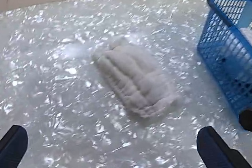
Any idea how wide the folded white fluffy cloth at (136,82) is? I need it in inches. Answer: Approximately 3.8 in.
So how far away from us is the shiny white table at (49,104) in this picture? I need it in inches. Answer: Approximately 12.4 in.
